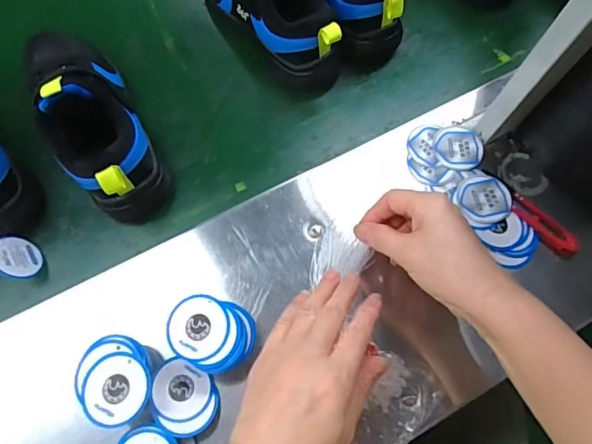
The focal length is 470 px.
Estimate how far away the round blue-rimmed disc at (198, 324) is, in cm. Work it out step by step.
Edges: (198, 294), (198, 362)
Actual span ≈ 5.4 cm
Span in the image = 362 - 294 = 68 px
Depth = focal length * actual span / span in the image = 470 * 5.4 / 68 = 37.3 cm
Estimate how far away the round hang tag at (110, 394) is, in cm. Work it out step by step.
Edges: (115, 352), (115, 427)
Actual span ≈ 5.6 cm
Span in the image = 427 - 352 = 75 px
Depth = focal length * actual span / span in the image = 470 * 5.6 / 75 = 35.1 cm
